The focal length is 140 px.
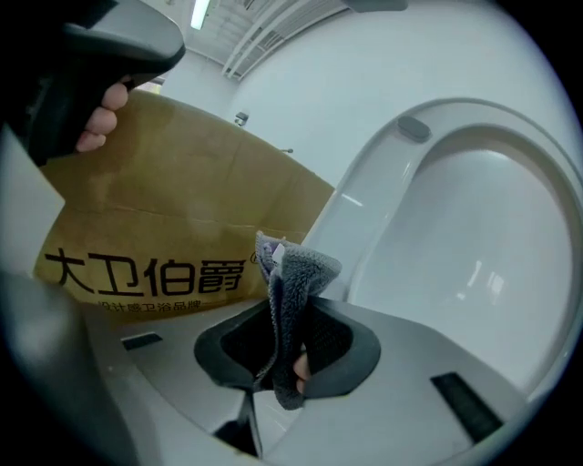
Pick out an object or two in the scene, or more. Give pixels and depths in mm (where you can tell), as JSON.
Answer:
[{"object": "grey cloth", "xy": [293, 273], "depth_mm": 87}, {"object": "raised white seat", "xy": [455, 227]}]

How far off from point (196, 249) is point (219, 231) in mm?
45

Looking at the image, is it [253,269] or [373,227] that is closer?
[373,227]

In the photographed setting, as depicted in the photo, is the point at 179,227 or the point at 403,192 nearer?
the point at 403,192

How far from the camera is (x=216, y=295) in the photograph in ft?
0.760

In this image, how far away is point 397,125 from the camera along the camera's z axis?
10.6cm

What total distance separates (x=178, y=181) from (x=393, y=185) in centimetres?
22.1

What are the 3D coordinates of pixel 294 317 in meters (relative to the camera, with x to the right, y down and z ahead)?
(0.002, 0.061, 0.086)

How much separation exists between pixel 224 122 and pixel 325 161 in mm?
394

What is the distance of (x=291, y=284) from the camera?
8.7 cm

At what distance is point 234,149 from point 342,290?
0.194m

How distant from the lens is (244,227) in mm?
211

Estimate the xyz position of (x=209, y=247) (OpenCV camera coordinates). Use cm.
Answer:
(-12.4, 2.5, 18.7)

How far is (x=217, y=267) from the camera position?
0.211 meters

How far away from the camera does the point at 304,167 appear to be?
21.8cm

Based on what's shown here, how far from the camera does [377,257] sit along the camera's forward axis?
0.356ft

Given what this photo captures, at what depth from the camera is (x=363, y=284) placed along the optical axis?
112 millimetres

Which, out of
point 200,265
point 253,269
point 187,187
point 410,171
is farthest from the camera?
point 253,269
